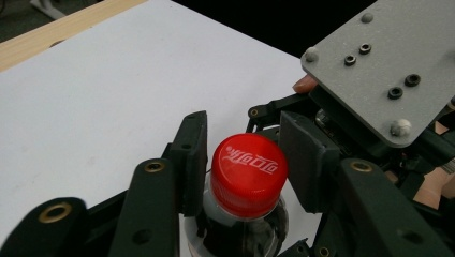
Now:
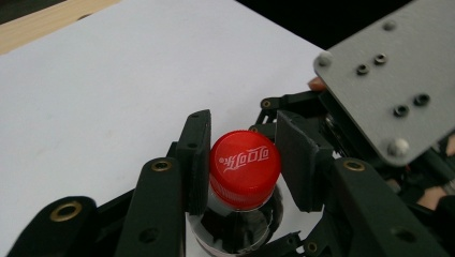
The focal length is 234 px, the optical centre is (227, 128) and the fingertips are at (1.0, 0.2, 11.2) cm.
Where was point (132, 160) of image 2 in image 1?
[118, 186]
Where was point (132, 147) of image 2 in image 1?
[117, 172]
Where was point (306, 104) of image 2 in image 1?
[294, 107]
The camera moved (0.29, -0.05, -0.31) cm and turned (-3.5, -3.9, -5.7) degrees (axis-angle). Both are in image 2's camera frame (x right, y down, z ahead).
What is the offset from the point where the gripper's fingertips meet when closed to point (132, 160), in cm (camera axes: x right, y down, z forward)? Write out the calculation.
Same point in image 1: (118, 186)
Lens distortion: small
With the camera's turn undone = (118, 186) rotated by (3.5, 3.9, 5.7) degrees = (134, 160)
Disparity in x = 134 - 132 = 2 px, too small to triangulate
Depth: about 28.8 cm
Right of the camera = (x - centre x) * depth / focal length = (132 - 227) * 28.8 / 234 = -11.7 cm
Down from the camera = (y - centre y) * depth / focal length = (160 - 128) * 28.8 / 234 = 3.9 cm
From the fingertips = (right, down, depth) - fingertips = (-11.7, 3.9, 28.8) - (1.0, 0.2, 11.2) = (-12.7, 3.7, 17.6) cm
Between the fingers? no
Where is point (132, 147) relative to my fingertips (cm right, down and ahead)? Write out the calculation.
Same point in image 1: (117, 172)
Lens distortion: small
With the camera's turn undone = (117, 172) rotated by (3.5, 3.9, 5.7) degrees = (134, 146)
Disparity in x = 134 - 132 = 2 px, too small to triangulate
Depth: about 29.7 cm
Right of the camera = (x - centre x) * depth / focal length = (132 - 227) * 29.7 / 234 = -12.1 cm
Down from the camera = (y - centre y) * depth / focal length = (147 - 128) * 29.7 / 234 = 2.4 cm
From the fingertips = (right, down, depth) - fingertips = (-12.1, 2.4, 29.7) - (1.0, 0.2, 11.2) = (-13.1, 2.2, 18.5) cm
Between the fingers? no
